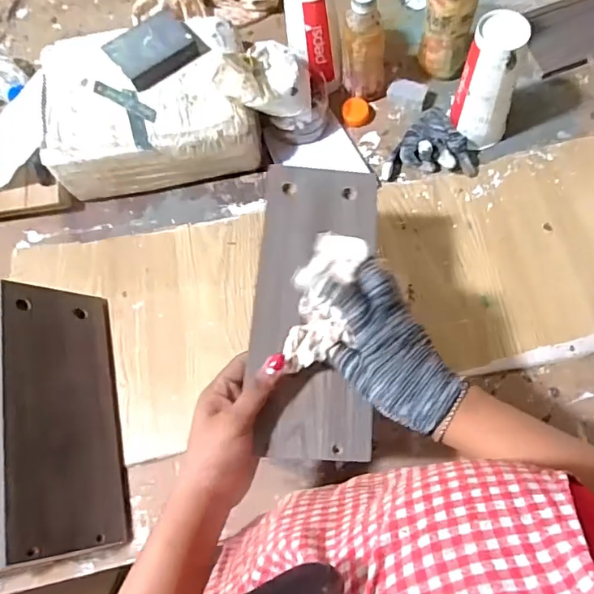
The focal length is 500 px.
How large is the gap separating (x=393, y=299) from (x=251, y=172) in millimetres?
396

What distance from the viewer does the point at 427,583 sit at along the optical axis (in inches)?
8.07

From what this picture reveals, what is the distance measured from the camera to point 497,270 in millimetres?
638

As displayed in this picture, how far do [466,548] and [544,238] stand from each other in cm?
54.7

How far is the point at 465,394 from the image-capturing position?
0.397 metres

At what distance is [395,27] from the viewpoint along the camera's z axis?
0.796m

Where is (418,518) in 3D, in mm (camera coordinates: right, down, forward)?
(59, 106, 233)

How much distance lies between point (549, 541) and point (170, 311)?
56.1 centimetres

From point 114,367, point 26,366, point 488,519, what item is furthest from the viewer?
point 114,367

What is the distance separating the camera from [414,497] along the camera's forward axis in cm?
24.4

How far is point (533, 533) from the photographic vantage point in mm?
205

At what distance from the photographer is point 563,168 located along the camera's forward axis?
68.3 centimetres

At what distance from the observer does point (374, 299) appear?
407 millimetres

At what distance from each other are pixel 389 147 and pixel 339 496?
1.804 ft

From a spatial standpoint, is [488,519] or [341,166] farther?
[341,166]

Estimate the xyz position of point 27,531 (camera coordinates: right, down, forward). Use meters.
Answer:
(-0.250, 0.223, 0.514)

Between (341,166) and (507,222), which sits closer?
(507,222)

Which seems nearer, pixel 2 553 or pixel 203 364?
pixel 2 553

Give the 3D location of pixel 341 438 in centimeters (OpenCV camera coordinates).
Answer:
(4.1, 12.4, 43.6)

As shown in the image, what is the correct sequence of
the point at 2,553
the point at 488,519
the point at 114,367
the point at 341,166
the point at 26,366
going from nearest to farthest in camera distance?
the point at 488,519 < the point at 2,553 < the point at 26,366 < the point at 114,367 < the point at 341,166

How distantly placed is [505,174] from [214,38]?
0.444m

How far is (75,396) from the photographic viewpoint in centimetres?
61.7

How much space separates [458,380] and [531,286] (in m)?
0.291
